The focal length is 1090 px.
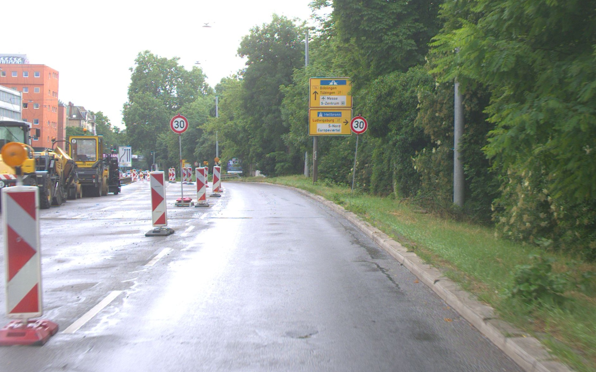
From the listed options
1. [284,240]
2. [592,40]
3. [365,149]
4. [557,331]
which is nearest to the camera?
[557,331]

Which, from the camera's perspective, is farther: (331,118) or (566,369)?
(331,118)

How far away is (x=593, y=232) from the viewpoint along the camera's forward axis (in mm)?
19028

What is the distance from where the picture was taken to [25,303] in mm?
9022

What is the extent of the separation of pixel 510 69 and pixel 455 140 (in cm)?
2103

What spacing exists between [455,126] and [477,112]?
3.35 feet

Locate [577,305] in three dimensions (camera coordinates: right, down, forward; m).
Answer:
(2.50, 1.06, 9.78)

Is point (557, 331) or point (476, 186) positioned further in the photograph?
point (476, 186)

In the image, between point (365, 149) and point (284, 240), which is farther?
point (365, 149)

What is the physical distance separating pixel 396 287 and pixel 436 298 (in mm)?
1110

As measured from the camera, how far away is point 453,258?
579 inches

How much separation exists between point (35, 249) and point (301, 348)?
2.36 metres

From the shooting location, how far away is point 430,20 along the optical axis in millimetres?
44795

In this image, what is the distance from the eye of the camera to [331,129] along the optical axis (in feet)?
187

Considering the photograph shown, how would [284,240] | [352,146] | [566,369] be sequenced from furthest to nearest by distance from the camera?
[352,146], [284,240], [566,369]

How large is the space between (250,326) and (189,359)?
1583mm

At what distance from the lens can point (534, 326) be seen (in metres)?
8.81

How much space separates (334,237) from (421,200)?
37.9 feet

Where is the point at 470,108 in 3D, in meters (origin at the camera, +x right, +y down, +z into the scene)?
(5.03, -2.24, 31.85)

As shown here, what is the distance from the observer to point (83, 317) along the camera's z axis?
9558 mm

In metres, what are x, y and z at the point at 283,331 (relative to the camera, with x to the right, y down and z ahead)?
(-0.13, 1.26, 9.49)

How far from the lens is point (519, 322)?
913 cm

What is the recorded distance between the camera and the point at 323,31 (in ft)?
251
